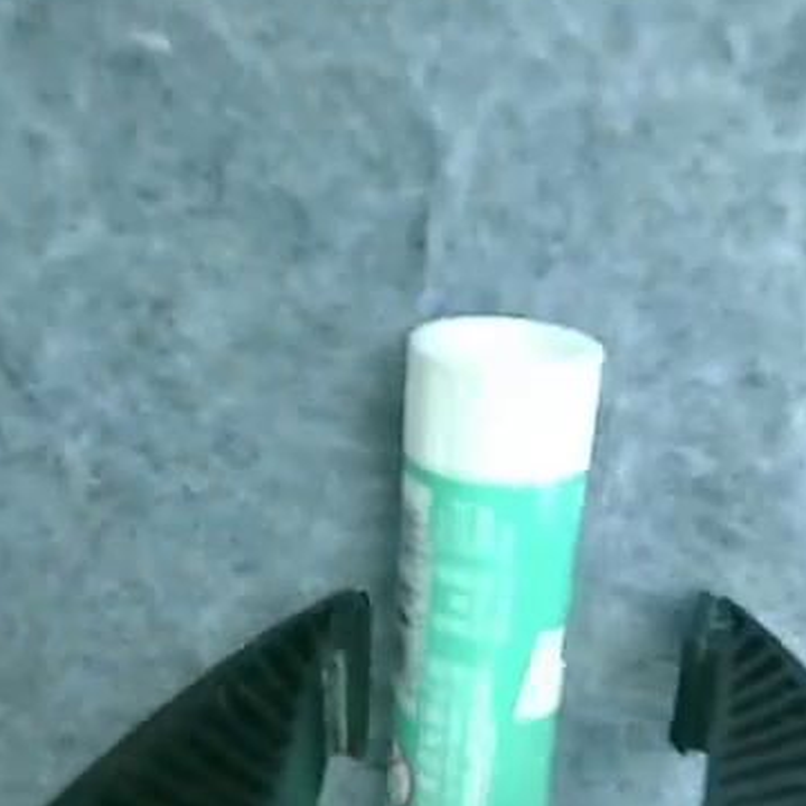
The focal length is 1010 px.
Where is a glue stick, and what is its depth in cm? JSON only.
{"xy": [500, 395], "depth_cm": 10.1}
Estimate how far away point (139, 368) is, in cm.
11.3
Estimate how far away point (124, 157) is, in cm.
10.6
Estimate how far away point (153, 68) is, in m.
0.103
